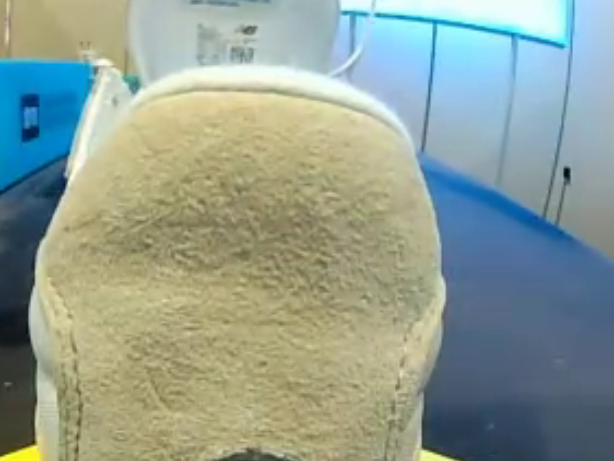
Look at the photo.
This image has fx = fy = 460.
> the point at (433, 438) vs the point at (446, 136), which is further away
point at (446, 136)
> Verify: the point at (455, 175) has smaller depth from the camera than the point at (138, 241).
no
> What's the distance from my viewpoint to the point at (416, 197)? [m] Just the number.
0.079
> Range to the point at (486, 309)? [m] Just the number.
0.279
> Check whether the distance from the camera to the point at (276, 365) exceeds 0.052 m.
yes
